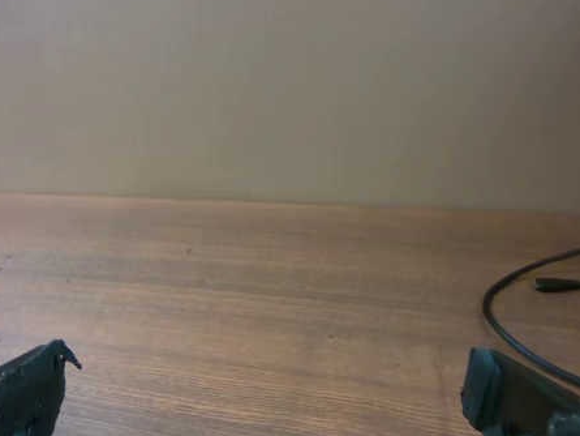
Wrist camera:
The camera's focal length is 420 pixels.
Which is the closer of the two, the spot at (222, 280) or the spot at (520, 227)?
The spot at (222, 280)
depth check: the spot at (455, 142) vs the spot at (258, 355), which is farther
The spot at (455, 142)
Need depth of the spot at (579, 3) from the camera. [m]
~0.490 meters
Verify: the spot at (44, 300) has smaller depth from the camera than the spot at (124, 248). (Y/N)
Y
